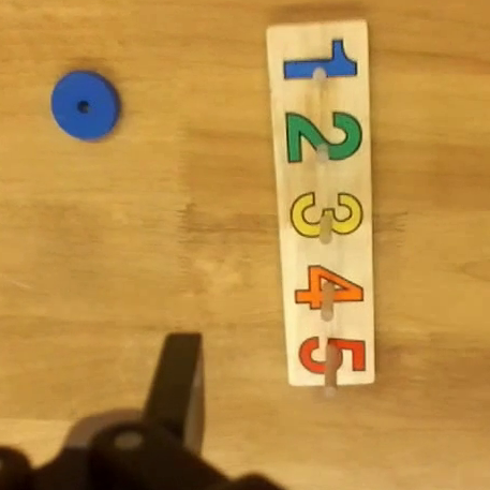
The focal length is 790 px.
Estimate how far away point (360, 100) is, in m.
0.432
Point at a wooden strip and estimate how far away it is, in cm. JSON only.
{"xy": [316, 53], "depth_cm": 42.5}
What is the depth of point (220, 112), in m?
0.446
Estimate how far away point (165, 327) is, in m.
0.497
